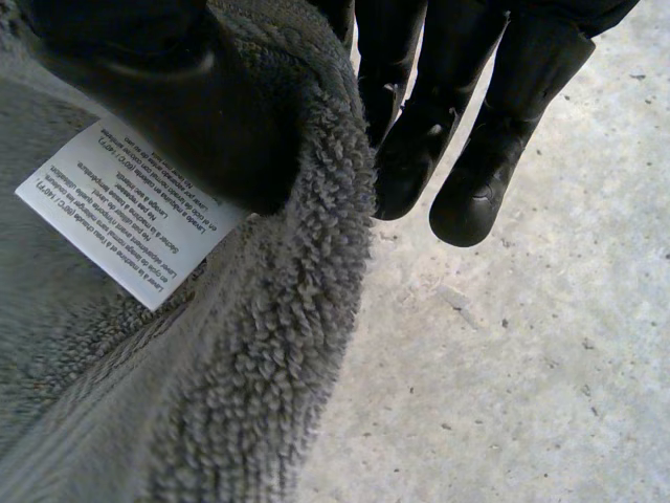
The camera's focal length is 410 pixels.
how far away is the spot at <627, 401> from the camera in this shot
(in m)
around 0.489 m

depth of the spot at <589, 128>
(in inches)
around 22.5 in

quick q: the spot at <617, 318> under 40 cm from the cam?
no

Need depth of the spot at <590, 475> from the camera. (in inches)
around 18.5 in

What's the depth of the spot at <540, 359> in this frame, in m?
around 0.503 m

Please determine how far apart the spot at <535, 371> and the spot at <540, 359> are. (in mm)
around 16 mm

